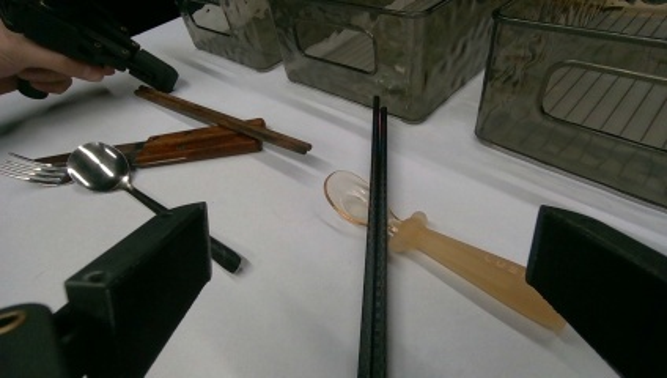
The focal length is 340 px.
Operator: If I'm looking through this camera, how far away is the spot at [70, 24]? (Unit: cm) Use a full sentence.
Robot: Seen from the camera, the spot at [70, 24] lies at a depth of 29 centimeters.
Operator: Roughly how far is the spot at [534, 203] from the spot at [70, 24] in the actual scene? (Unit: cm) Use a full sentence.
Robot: The spot at [70, 24] lies at a distance from the spot at [534, 203] of about 38 centimeters.
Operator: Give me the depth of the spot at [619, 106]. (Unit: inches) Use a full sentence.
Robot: Relative to the camera, the spot at [619, 106] sits at a depth of 8 inches.
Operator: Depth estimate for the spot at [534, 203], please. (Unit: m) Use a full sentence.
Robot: Seen from the camera, the spot at [534, 203] lies at a depth of 0.18 meters.
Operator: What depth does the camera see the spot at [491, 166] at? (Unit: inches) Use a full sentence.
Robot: The depth of the spot at [491, 166] is 8 inches.
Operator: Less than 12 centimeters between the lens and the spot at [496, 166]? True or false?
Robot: False.
